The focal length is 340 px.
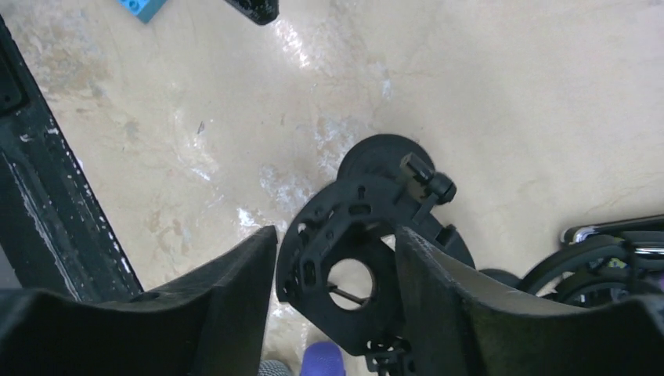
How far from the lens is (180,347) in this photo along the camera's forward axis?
0.206 feet

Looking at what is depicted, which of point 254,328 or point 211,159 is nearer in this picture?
point 254,328

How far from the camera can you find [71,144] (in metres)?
0.375

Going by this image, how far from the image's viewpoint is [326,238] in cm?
18.3

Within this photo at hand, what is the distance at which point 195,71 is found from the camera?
1.232ft

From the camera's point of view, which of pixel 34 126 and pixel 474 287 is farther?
pixel 34 126

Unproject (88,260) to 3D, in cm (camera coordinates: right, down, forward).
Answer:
(-27.7, 7.5, 37.4)

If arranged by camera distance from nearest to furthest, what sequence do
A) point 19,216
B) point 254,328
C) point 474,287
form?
point 474,287
point 254,328
point 19,216

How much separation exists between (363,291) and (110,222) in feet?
0.967

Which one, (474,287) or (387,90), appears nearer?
(474,287)

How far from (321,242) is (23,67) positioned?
0.421 m

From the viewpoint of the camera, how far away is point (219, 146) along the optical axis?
377 mm

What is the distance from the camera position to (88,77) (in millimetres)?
374

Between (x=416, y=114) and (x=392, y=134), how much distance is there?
0.119 ft

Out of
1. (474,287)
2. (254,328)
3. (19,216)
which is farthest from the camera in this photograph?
(19,216)

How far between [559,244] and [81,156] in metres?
0.548

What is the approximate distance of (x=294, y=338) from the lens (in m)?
0.382

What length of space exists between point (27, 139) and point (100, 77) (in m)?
0.105

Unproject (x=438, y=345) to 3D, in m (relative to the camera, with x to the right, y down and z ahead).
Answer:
(0.027, 0.040, 0.090)

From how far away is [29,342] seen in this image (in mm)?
35

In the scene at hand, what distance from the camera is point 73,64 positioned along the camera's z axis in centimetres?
37.4

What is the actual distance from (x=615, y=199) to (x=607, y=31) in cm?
19.0

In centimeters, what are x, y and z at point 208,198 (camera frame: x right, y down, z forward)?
(-14.5, 0.7, 37.8)
